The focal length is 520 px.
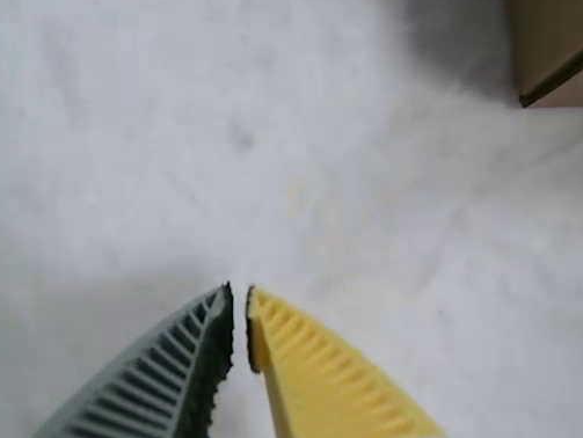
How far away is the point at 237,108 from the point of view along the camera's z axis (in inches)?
6.51

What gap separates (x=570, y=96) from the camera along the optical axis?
0.519ft

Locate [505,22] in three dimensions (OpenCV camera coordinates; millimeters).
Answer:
(70, -64, 171)

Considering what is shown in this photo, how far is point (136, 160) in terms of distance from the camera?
16.3cm

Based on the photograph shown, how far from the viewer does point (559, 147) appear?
16.4 cm

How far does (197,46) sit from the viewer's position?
0.553 ft

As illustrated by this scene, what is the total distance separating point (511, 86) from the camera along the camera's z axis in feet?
0.55

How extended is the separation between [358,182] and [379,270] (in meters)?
0.03

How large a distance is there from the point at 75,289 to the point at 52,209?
26 millimetres

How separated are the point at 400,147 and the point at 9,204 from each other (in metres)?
0.12

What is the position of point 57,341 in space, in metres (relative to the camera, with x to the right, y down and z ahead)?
(-0.070, 0.036, 0.155)

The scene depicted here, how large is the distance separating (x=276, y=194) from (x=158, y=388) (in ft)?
0.26

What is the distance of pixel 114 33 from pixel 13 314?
0.10m

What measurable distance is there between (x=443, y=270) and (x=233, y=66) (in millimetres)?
91

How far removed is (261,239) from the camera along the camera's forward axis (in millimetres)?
160

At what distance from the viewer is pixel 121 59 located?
16.8 cm

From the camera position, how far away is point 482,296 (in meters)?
0.16

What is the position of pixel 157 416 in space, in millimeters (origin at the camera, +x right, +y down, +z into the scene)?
(-22, 33, 88)
